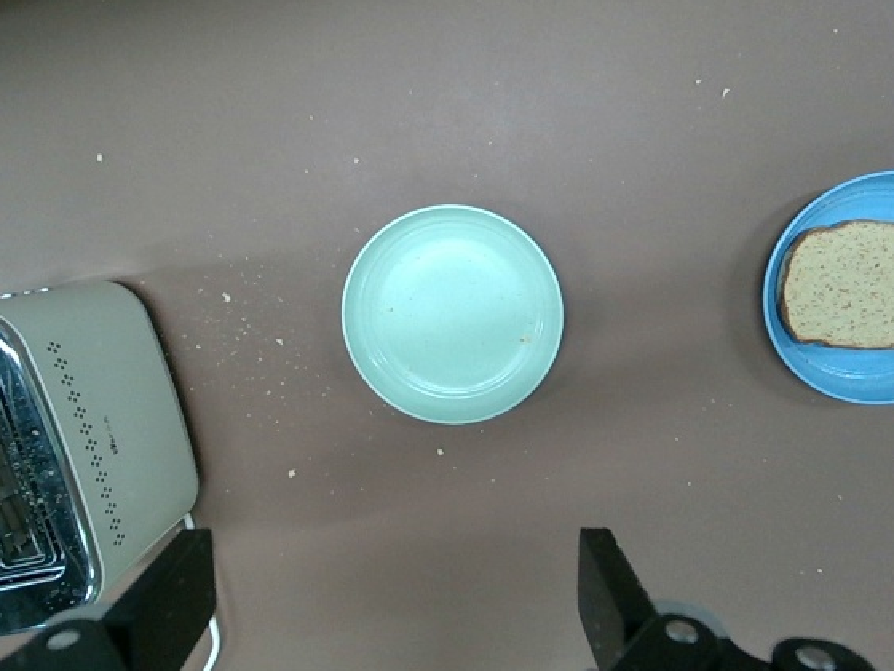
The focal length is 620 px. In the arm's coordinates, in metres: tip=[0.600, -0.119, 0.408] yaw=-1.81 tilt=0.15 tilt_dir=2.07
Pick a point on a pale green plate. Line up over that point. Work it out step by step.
Pale green plate: pixel (452, 312)
Going straight down, the gripper lands at: (475, 292)
Gap right in the image ≈ -0.021 m
Gap up in the image ≈ -0.019 m
Image right, in the arm's axes = (cos(yaw), sin(yaw)) = (cos(-1.81), sin(-1.81)) = (-0.237, -0.972)
Image up, in the arm's axes = (-sin(yaw), cos(yaw)) = (0.972, -0.237)
Move = gap right * image right + gap up * image up = -0.021 * (-0.237, -0.972) + (-0.019) * (0.972, -0.237) = (-0.013, 0.025) m
Target = tip + move = (0.600, -0.119) + (-0.013, 0.025) = (0.587, -0.094) m
Distance to move = sqrt((-0.013)^2 + 0.025^2) = 0.028 m
Lined up to begin with (within 0.02 m)? 0.028 >= 0.02, so no
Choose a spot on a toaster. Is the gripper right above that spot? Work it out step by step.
Toaster: pixel (47, 387)
Going straight down, the gripper lands at: (475, 292)
Gap right in the image ≈ -0.297 m
Gap up in the image ≈ -0.040 m
Image right, in the arm's axes = (cos(yaw), sin(yaw)) = (cos(-1.81), sin(-1.81)) = (-0.237, -0.972)
Image up, in the arm's axes = (-sin(yaw), cos(yaw)) = (0.972, -0.237)
Move = gap right * image right + gap up * image up = -0.297 * (-0.237, -0.972) + (-0.040) * (0.972, -0.237) = (0.032, 0.298) m
Target = tip + move = (0.600, -0.119) + (0.032, 0.298) = (0.632, 0.179) m
Distance to move = sqrt(0.032^2 + 0.298^2) = 0.300 m
Lined up (within 0.02 m)? 0.300 >= 0.02, so no
